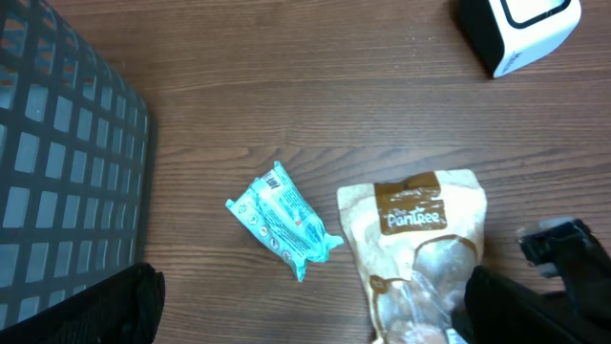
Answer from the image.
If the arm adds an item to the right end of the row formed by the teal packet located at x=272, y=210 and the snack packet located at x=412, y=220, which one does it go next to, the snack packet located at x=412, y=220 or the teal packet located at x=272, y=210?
the snack packet

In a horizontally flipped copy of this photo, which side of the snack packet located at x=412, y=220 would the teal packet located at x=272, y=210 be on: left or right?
right

